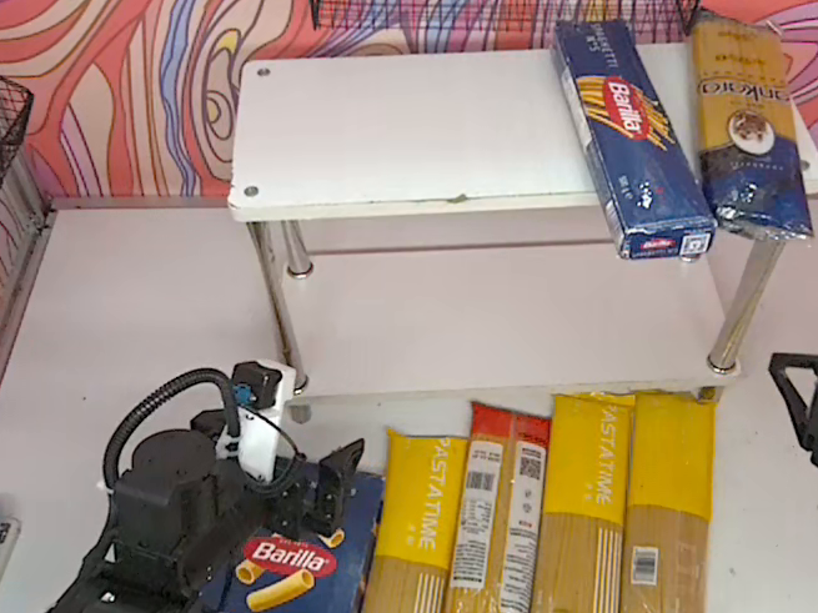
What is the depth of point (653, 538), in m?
0.91
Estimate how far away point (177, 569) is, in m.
0.62
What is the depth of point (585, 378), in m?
0.98
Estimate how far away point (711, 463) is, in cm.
97.9
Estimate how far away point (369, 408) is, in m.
1.04
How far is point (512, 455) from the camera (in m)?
0.96
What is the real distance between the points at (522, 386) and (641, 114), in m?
0.34
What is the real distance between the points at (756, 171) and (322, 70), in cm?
40.1
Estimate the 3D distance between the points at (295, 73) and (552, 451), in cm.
47.1
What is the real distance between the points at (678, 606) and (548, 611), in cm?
12.1
